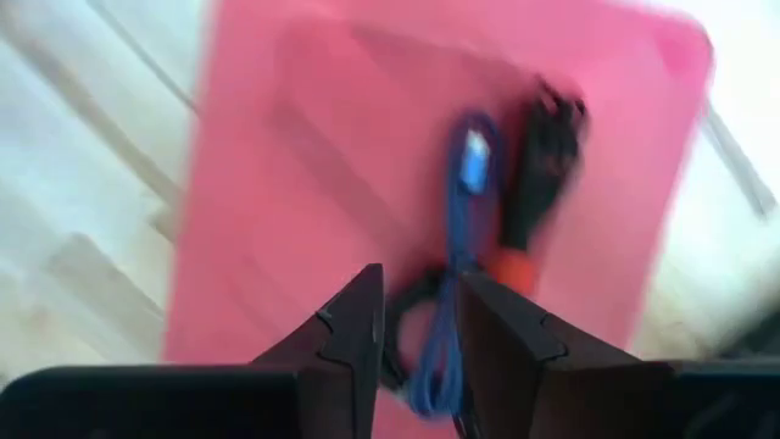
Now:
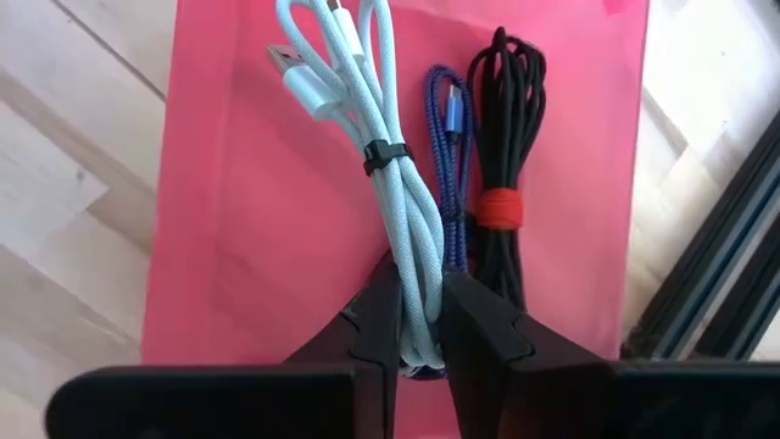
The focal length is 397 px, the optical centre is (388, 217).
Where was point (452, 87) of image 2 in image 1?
[478, 135]
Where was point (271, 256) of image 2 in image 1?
[292, 277]
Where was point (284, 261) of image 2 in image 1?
[304, 282]
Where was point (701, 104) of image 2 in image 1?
out of view
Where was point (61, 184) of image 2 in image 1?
[133, 199]
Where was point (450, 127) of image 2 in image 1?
[469, 182]
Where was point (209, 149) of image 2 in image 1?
[247, 179]
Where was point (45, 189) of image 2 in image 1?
[122, 202]
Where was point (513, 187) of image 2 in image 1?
[526, 250]
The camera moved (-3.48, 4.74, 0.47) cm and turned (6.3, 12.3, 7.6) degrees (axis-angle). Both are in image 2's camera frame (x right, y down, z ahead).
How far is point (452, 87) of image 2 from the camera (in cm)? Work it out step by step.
In image 1: (478, 135)
Lens distortion: small
With the camera's turn undone = (478, 135) rotated by (-6.3, -12.3, -7.6) degrees = (382, 176)
Disparity in y = 176 − 87 = 89 px
Pixels from centre = 176 − 217 = -41 px
Depth = (focal length × move down − pixels from centre × move ahead) ÷ disparity = (397 × 4.74 − (-41) × 0.47) ÷ 89 = (1881.78 − (-19.27)) ÷ 89 = 1901.05 ÷ 89 = 21.4 cm
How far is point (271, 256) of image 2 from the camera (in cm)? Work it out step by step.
In image 1: (292, 277)
Lens distortion: small
With the camera's turn undone = (292, 277) rotated by (-6.3, -12.3, -7.6) degrees = (205, 349)
Disparity in y = 349 − 256 = 93 px
Pixels from centre = 349 − 217 = 132 px
Depth = (focal length × move down − pixels from centre × move ahead) ÷ disparity = (397 × 4.74 − 132 × 0.47) ÷ 93 = (1881.78 − 62.04) ÷ 93 = 1819.74 ÷ 93 = 19.6 cm
